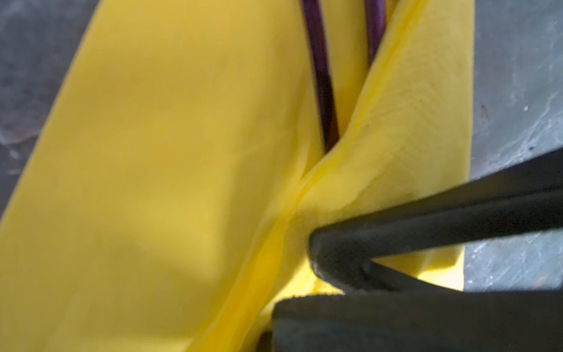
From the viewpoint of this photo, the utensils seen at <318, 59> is 0.074 meters away.
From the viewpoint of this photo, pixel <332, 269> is 0.088 meters away.
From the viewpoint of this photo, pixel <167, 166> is 0.068 meters away.
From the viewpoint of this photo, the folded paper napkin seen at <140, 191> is 0.068 meters away.
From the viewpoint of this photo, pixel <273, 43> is 0.070 meters away.
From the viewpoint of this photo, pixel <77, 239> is 0.065 meters away.
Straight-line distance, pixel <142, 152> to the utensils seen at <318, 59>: 0.044 meters.
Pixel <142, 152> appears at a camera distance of 0.065 meters.
